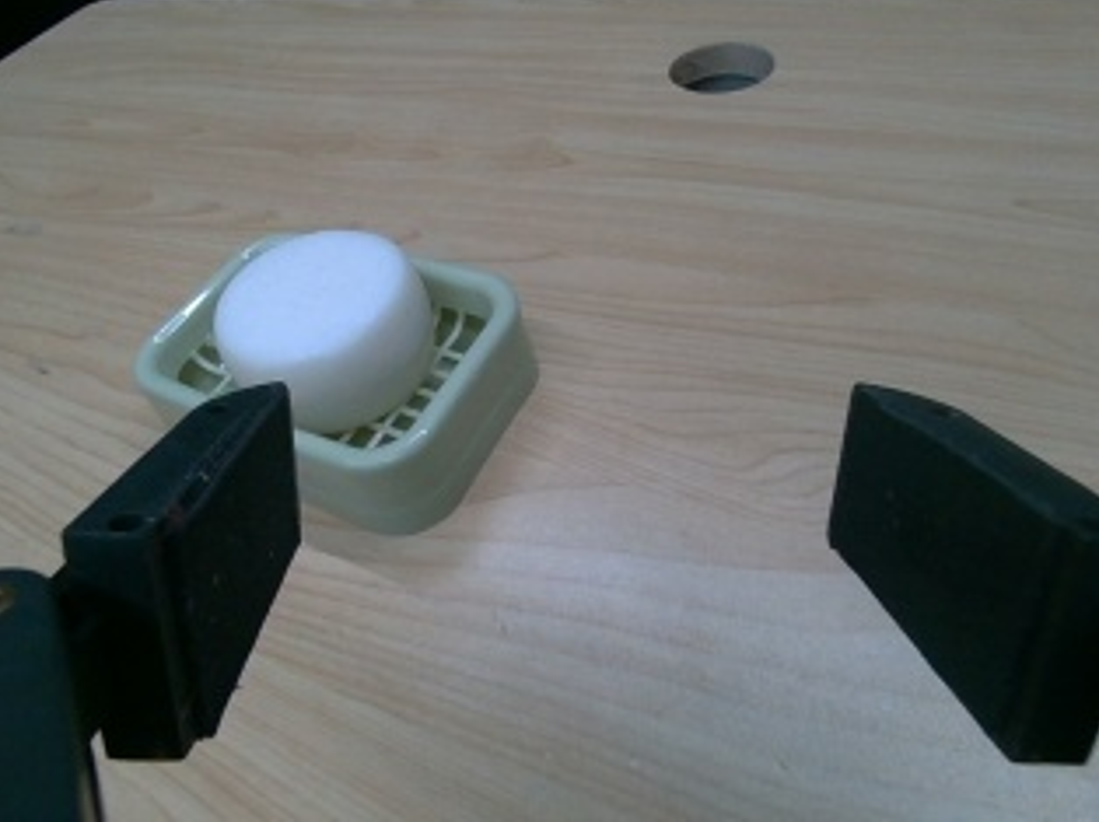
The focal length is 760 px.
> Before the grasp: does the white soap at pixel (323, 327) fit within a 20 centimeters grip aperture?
Yes
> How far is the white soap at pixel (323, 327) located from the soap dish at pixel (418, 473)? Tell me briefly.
approx 5.0 centimeters
